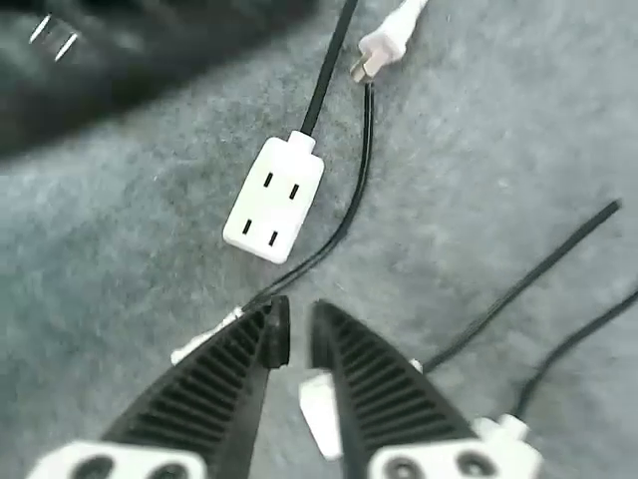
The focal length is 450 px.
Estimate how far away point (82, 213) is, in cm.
20.5
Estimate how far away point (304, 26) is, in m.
0.21
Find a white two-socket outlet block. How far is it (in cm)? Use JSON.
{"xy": [274, 200], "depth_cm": 19.4}
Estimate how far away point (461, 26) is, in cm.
20.7
